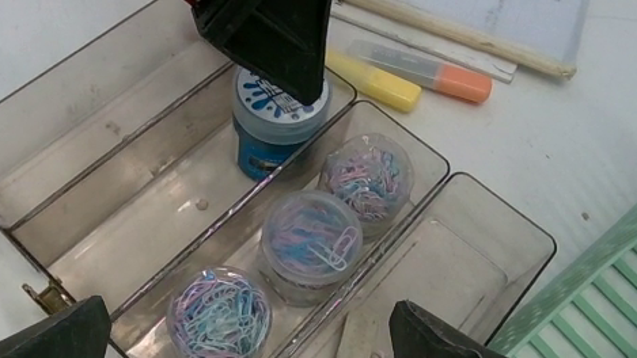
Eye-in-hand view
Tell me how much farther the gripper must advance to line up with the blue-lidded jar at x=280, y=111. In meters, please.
0.194m.
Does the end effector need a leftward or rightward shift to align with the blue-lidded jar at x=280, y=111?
Right.
